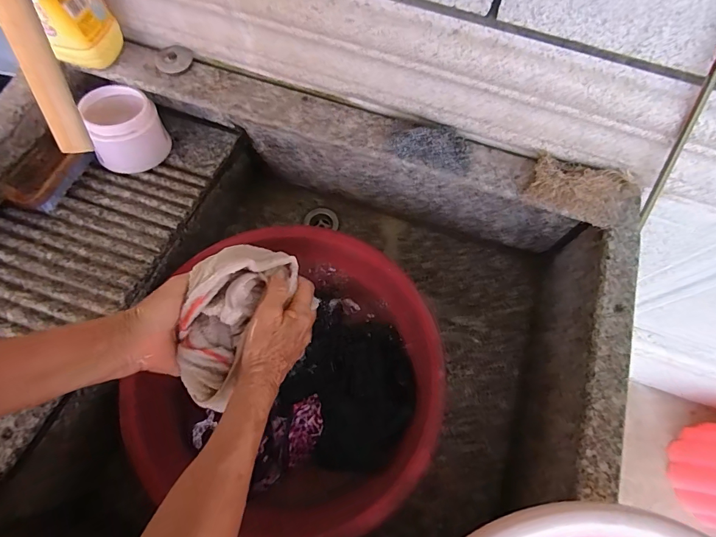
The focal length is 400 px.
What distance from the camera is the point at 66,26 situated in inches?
17.73

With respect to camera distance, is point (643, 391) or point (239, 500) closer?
point (239, 500)

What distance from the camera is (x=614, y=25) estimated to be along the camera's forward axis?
0.338m

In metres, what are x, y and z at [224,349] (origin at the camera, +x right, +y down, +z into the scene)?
(-0.129, 0.079, 0.387)

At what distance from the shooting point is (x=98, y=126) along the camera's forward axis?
1.664 ft

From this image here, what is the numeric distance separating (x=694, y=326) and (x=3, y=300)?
3.501ft

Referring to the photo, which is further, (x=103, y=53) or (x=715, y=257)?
(x=715, y=257)

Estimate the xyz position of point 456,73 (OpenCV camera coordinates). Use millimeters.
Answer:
(102, -201, 413)

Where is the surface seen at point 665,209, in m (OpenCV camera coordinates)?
(0.383, -0.074, 0.498)

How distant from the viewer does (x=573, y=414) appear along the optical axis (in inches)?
17.07

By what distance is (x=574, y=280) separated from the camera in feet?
1.762

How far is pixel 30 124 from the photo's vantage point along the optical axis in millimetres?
534

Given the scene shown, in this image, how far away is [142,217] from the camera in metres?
0.543

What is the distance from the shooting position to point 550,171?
459mm

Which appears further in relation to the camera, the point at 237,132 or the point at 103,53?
the point at 237,132

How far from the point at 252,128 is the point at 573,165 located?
44.7cm

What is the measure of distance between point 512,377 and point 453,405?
10.4cm

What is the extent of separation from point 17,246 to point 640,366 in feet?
4.023

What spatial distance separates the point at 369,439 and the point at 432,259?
303 mm

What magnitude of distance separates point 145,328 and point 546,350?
1.619 ft

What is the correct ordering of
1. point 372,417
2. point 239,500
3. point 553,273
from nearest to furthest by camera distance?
point 239,500, point 372,417, point 553,273

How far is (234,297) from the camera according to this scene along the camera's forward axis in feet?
1.215

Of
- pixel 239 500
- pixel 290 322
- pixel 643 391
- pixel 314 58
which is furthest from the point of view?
pixel 643 391
